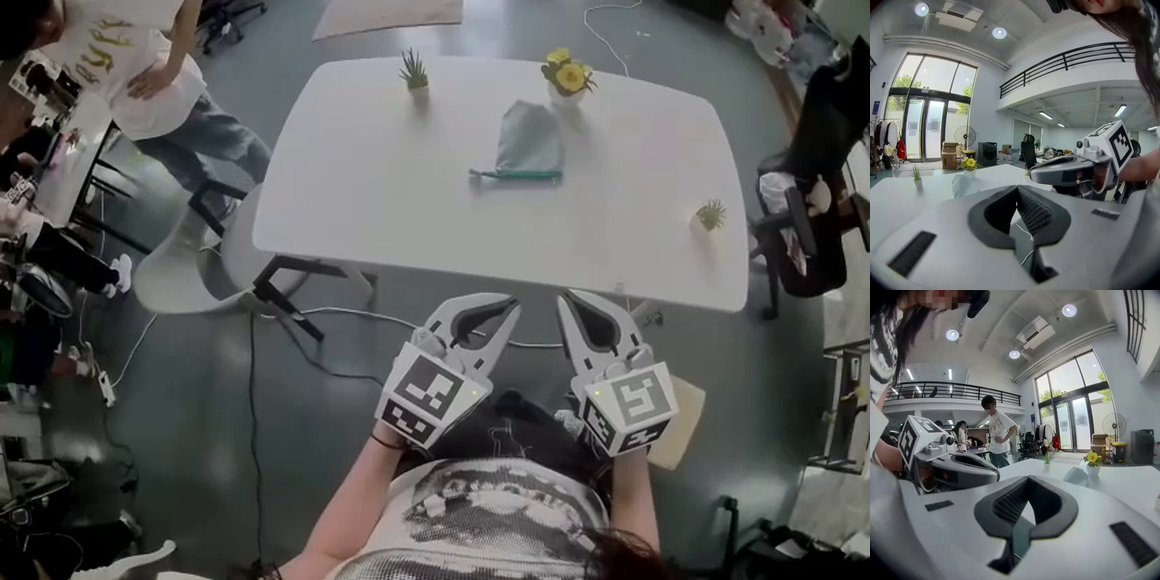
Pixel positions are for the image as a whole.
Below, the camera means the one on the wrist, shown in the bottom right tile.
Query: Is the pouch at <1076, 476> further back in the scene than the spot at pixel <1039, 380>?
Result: No
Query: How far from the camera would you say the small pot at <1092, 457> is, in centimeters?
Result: 35.8 cm
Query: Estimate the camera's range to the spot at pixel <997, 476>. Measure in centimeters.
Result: 12.4 cm
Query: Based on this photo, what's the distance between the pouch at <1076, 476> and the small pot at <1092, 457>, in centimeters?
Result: 14.3 cm
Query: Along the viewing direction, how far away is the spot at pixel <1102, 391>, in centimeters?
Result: 191.7 cm
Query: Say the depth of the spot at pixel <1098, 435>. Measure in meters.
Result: 2.012 m
